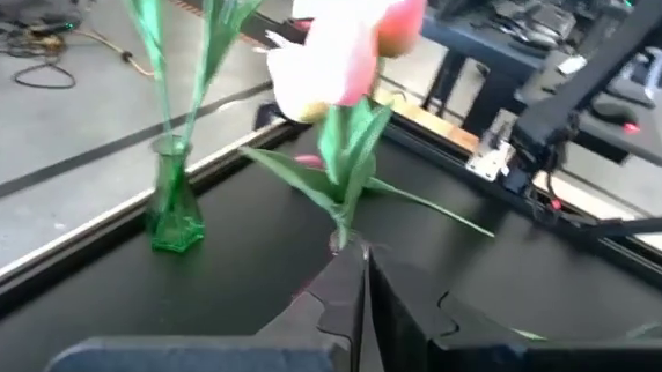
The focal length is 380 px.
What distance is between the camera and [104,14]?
8.853 ft

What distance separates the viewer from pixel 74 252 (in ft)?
1.25

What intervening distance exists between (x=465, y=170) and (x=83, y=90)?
208.4cm

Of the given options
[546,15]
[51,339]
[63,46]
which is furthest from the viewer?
[63,46]

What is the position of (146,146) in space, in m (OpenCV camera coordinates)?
(-0.872, -0.188, 1.773)

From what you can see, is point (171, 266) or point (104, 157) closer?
point (171, 266)

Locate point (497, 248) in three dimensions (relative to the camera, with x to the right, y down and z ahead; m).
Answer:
(0.249, 0.095, 0.556)

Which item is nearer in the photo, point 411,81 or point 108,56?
point 108,56

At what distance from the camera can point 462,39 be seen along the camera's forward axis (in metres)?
0.92

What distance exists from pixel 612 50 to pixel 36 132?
2.07 metres

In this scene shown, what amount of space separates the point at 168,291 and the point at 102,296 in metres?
0.06

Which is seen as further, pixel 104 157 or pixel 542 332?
pixel 104 157

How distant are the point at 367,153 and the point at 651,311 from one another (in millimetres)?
590

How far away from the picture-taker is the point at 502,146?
2.490ft

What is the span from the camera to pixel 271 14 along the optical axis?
340.7 cm

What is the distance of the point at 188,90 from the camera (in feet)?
7.30

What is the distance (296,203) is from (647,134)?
0.91 meters

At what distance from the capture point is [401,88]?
2.98 metres

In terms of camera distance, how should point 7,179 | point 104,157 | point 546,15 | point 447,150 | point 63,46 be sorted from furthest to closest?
point 63,46 > point 104,157 > point 7,179 > point 546,15 > point 447,150

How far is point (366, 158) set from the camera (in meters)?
0.21

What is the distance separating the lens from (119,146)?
1.73 meters

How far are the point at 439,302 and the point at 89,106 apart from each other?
7.381ft

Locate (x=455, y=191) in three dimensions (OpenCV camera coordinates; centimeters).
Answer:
(21.4, 0.9, 64.3)
